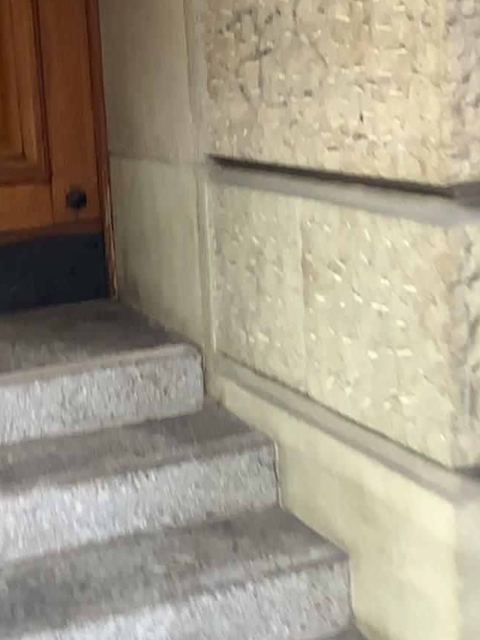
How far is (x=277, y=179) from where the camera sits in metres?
2.60

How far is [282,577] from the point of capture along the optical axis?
2.53 meters

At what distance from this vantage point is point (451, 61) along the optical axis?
81.3 inches

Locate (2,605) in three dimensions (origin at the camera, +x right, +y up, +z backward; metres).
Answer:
(-0.48, -0.57, -2.41)

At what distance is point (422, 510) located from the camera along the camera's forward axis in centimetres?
227

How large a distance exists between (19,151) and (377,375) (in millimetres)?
1502

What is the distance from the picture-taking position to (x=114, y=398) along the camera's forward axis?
294 centimetres

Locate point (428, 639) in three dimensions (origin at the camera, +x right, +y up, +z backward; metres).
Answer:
(0.35, -0.60, -2.34)

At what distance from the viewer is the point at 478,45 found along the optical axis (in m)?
2.09

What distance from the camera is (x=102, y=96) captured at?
11.5 feet

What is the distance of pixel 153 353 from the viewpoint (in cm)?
305

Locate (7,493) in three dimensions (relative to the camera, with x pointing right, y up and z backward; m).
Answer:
(-0.51, -0.38, -2.65)

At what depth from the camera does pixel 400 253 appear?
2235mm
